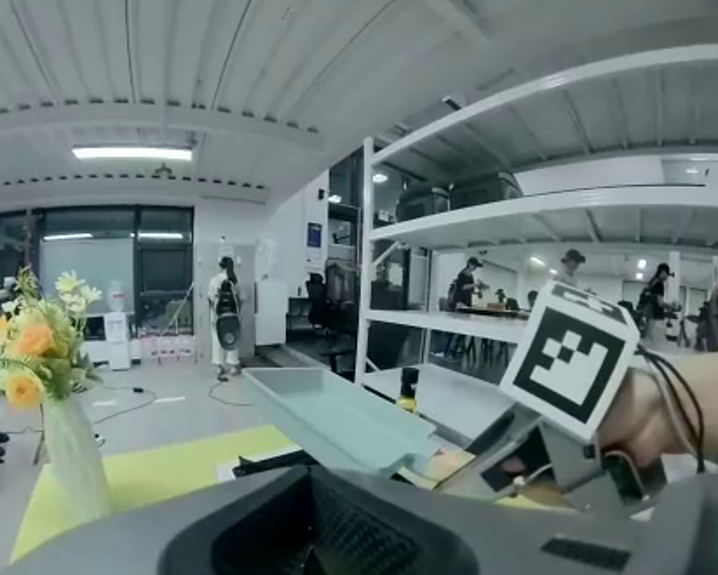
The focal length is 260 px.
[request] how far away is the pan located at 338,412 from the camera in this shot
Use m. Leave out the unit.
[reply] 0.349
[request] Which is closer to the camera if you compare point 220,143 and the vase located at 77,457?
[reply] vase located at 77,457
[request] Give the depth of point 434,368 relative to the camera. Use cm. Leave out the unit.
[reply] 170.5
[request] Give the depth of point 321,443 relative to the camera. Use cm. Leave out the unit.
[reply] 19.8
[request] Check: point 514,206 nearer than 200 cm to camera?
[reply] Yes.
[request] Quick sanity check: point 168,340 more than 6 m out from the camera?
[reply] No.
